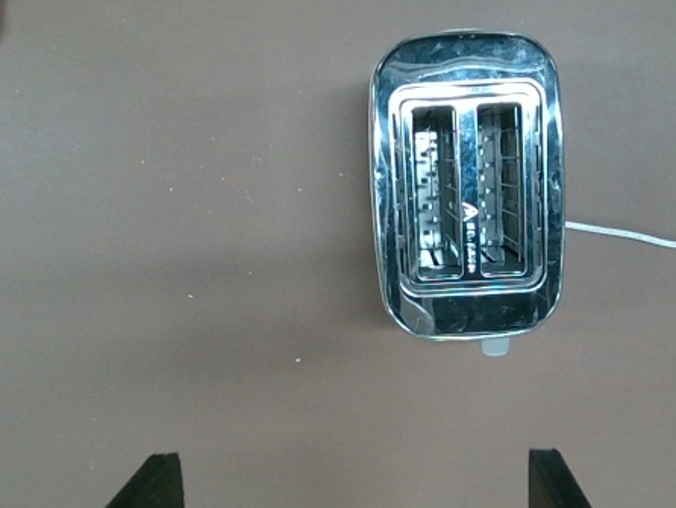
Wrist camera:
lens-to-spot at pixel (184, 260) distance (inches) = 26.7
lens-to-spot at pixel (619, 440) distance (inches) = 26.1
lens-to-spot at pixel (222, 396) distance (inches) = 27.5
lens-to-spot at pixel (510, 484) distance (inches) = 26.9
lens-to-spot at pixel (449, 241) distance (inches) = 20.7
lens-to-spot at pixel (12, 0) distance (inches) = 25.6
the spot at pixel (619, 440) → the spot at pixel (12, 0) length (inches) = 32.8
